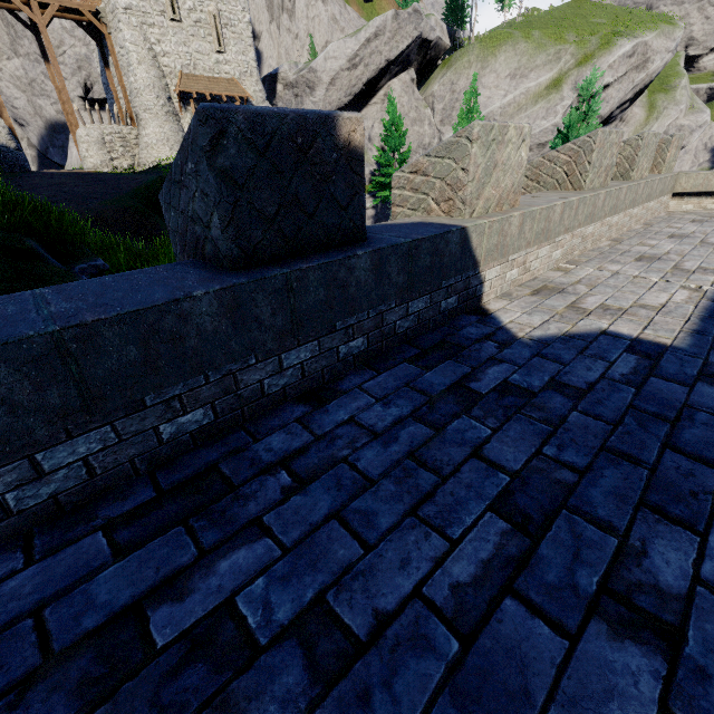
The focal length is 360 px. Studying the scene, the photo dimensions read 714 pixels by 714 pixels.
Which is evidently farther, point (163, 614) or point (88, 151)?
point (88, 151)

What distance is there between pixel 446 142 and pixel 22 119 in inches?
2977

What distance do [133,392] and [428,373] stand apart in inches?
89.1

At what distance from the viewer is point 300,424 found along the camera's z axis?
265 centimetres

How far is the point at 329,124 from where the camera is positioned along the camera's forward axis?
2658 mm

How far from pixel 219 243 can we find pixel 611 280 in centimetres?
554

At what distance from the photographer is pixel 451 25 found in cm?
6038

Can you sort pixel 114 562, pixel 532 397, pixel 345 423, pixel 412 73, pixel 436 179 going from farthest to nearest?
pixel 412 73 → pixel 436 179 → pixel 532 397 → pixel 345 423 → pixel 114 562

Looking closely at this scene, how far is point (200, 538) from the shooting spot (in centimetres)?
188

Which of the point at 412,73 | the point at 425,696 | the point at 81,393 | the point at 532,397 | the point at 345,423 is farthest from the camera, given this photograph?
the point at 412,73

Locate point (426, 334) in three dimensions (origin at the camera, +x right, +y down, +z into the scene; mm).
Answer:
(767, -251, 3926)

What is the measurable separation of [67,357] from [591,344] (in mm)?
4253

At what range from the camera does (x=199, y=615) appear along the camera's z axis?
1567 millimetres

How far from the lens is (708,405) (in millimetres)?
2693

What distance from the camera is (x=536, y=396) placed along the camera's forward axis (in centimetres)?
289

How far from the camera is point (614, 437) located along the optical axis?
7.91 ft

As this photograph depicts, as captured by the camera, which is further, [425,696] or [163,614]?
[163,614]

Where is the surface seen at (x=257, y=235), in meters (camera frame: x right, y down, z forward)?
(-0.72, -0.87, 2.57)

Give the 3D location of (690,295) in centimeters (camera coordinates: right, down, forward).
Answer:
(441, -82, 473)

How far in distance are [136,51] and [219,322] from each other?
33.9 meters

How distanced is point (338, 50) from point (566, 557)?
46.5m

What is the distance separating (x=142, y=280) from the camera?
2.41 m

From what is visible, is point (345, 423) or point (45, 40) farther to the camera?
point (45, 40)
